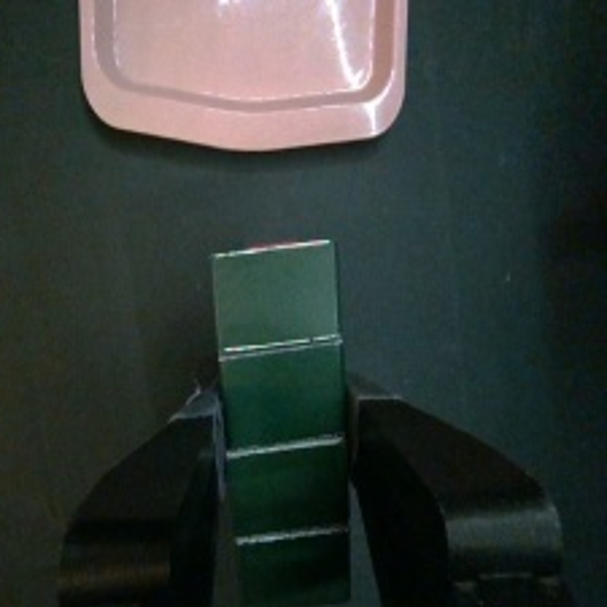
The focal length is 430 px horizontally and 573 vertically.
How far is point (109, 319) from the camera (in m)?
0.196
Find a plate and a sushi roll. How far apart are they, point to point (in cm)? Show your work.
Plate: pixel (246, 68), depth ≈ 19.9 cm
Sushi roll: pixel (276, 300), depth ≈ 10.7 cm
Offset in the image plane ≈ 9.0 cm
Depth offset = 19.9 - 10.7 = 9.2 cm
Distance = sqrt(offset in the image plane^2 + depth offset^2) = sqrt(9.0^2 + 9.2^2) = 12.9 cm
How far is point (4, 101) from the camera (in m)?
0.191
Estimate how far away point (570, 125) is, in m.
0.217
